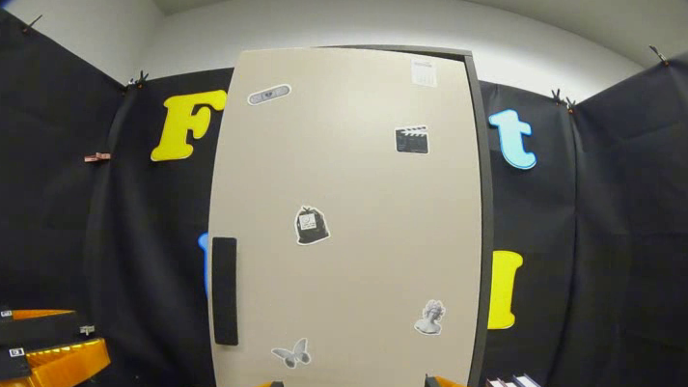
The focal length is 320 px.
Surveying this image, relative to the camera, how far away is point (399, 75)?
0.440 m

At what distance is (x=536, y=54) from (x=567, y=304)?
4.367 feet

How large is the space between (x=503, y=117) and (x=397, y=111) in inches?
32.57

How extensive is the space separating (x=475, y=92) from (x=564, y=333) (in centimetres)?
104.4

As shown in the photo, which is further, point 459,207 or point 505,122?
point 505,122

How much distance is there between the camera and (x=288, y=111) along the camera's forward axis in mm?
411

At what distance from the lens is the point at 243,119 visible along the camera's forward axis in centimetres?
40.6

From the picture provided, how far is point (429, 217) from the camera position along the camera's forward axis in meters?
0.391

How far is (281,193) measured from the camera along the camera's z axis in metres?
0.383

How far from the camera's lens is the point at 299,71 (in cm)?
42.9

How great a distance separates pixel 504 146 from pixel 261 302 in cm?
100.5

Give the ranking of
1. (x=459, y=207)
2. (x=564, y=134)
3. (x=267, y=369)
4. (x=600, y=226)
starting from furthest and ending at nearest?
(x=564, y=134), (x=600, y=226), (x=459, y=207), (x=267, y=369)

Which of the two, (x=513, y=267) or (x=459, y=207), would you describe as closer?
(x=459, y=207)

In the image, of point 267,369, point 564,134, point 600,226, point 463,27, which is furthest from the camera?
point 463,27

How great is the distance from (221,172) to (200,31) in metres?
1.357

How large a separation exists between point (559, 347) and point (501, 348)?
27.4cm

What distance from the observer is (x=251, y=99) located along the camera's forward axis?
1.358 feet

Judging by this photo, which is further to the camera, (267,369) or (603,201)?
(603,201)

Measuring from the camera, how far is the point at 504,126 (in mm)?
1021

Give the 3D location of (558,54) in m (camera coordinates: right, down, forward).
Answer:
(1.111, -0.918, 1.211)

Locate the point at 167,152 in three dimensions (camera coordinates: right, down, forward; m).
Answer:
(-0.587, -0.182, 0.914)

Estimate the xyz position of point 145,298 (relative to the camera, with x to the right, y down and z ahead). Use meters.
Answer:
(-0.635, 0.344, 0.775)

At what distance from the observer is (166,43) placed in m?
1.179
